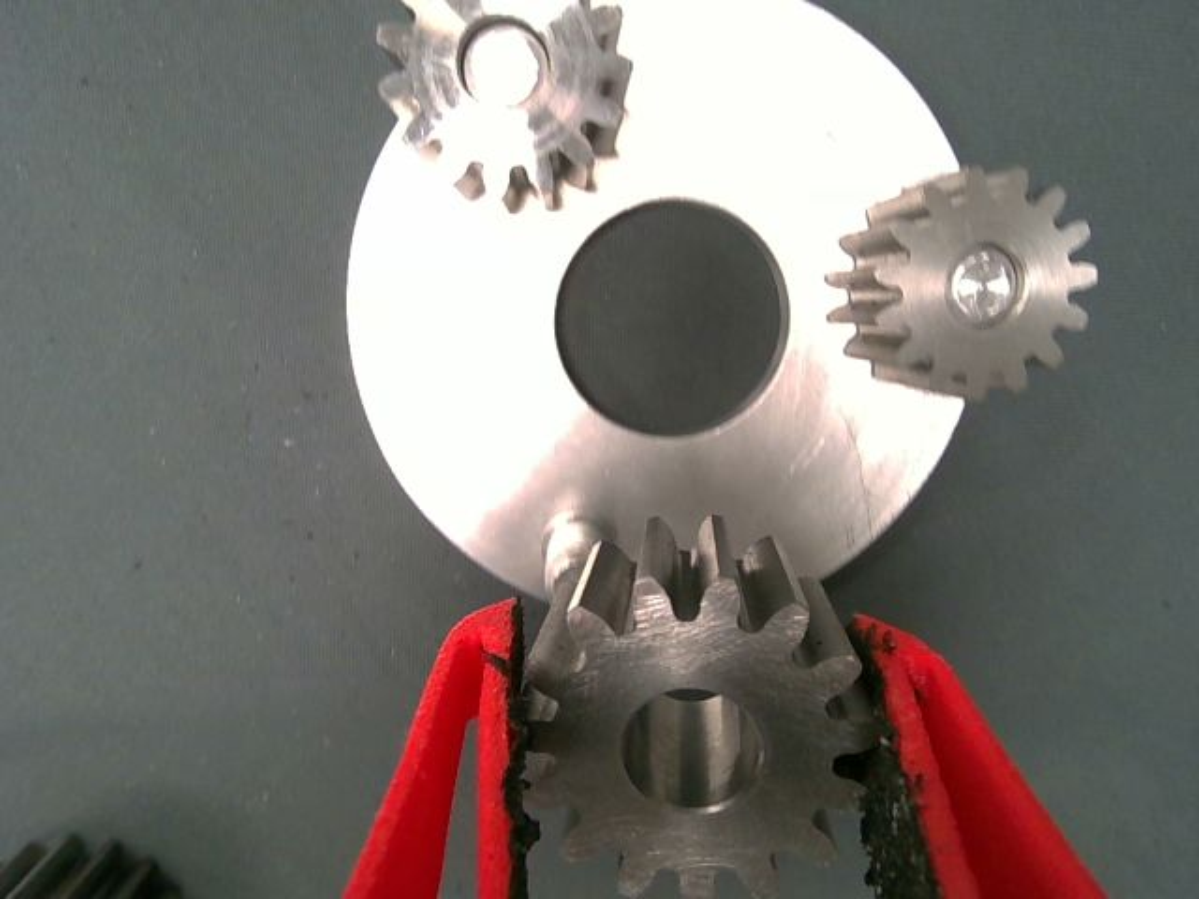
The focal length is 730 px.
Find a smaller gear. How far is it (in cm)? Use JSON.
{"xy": [963, 280], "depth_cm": 13.5}
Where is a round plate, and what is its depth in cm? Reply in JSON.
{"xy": [769, 117], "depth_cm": 15.3}
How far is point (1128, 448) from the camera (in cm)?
18.1
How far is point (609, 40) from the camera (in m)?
0.12
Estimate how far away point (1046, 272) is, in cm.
13.5
